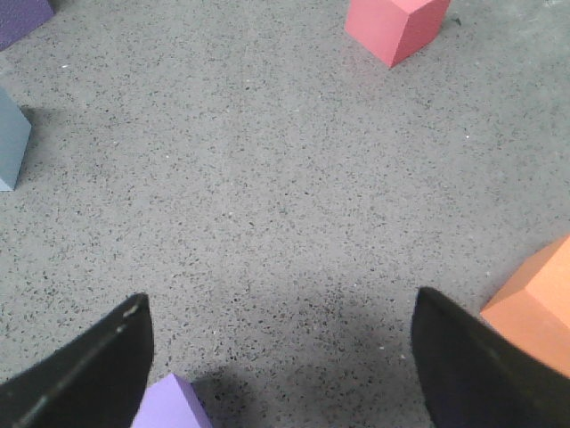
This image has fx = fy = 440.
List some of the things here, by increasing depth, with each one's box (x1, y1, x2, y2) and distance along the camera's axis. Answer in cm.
- purple block: [132, 374, 212, 428]; 21.6 cm
- orange block: [481, 235, 570, 377]; 25.4 cm
- red block: [346, 0, 451, 67]; 37.2 cm

